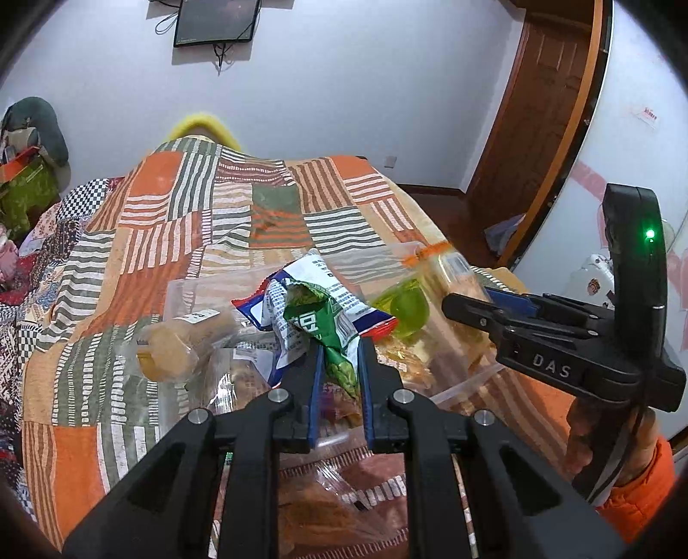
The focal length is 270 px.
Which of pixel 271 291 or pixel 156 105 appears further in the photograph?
pixel 156 105

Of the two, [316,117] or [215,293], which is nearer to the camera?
[215,293]

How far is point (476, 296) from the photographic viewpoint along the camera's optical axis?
0.188 metres

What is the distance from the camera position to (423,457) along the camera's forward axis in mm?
52

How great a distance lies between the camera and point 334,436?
125 millimetres

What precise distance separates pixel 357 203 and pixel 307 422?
55.2cm

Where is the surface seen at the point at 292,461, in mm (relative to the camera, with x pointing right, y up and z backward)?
(-40, -137, -160)

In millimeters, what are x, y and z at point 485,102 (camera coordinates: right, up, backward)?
(1137, 1424, -1571)

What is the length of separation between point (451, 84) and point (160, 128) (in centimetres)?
186.6

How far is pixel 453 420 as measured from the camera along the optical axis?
0.222 feet

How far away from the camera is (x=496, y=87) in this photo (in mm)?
1466

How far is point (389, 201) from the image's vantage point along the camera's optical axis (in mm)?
584

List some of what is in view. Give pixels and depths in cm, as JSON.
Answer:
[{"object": "green jelly cup", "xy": [406, 308], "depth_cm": 19.7}, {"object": "green snack packet", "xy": [326, 326], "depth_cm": 11.6}]

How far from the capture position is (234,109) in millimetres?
1097

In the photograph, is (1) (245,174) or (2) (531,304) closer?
(2) (531,304)

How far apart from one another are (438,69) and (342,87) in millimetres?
709

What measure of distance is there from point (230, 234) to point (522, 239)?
1.299 metres

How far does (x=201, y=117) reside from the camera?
104.1 cm
